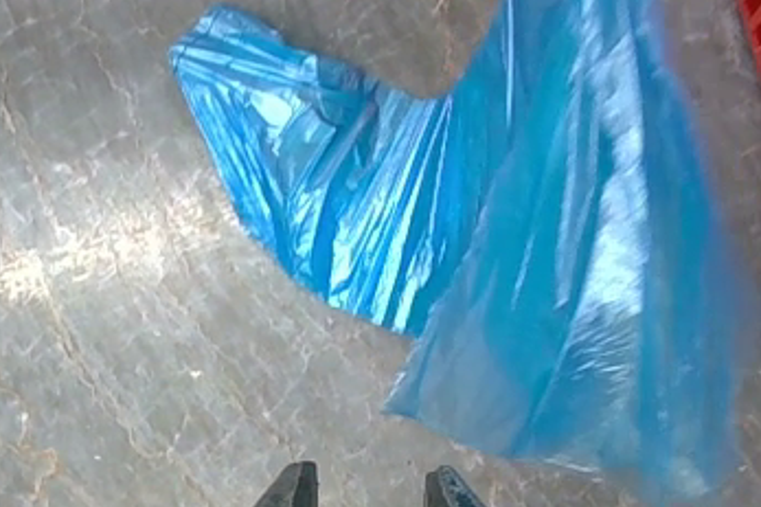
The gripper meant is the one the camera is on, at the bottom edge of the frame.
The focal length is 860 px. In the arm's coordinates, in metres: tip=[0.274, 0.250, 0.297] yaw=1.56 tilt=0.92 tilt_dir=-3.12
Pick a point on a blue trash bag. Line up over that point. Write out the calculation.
Blue trash bag: pixel (518, 220)
Going straight down, the gripper lands at: (397, 437)
Error right in the image ≈ 0.025 m
Error up in the image ≈ 0.042 m
Image right, in the arm's axes = (cos(yaw), sin(yaw)) = (cos(1.56), sin(1.56)) = (0.011, 1.000)
Image up, in the arm's axes = (-sin(yaw), cos(yaw)) = (-1.000, 0.011)
Move = error right * image right + error up * image up = 0.025 * (0.011, 1.000) + 0.042 * (-1.000, 0.011) = (-0.042, 0.025) m
Goal = tip + move = (0.274, 0.250) + (-0.042, 0.025) = (0.232, 0.275) m
Distance to move = sqrt((-0.042)^2 + 0.025^2) = 0.049 m
Lined up to begin with (within 0.02 m)? 0.049 >= 0.02, so no
